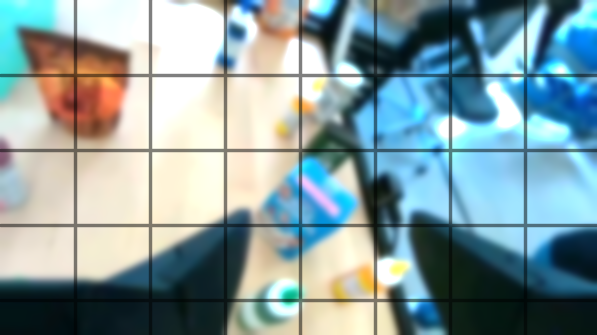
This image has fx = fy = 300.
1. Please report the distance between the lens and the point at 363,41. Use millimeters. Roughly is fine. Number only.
779
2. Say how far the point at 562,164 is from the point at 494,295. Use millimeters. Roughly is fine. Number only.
4766
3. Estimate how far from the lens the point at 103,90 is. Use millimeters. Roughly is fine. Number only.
300
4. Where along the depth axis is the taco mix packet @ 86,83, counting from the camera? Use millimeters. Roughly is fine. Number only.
292
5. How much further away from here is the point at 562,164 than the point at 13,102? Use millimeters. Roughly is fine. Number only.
3318
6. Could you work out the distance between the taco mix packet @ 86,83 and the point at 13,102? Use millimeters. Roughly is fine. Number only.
107
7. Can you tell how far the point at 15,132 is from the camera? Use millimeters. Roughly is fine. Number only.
310
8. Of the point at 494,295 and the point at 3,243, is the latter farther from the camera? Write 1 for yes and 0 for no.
1
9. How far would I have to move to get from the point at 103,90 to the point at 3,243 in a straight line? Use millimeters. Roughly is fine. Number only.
162
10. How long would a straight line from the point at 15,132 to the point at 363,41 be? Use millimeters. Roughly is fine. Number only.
718
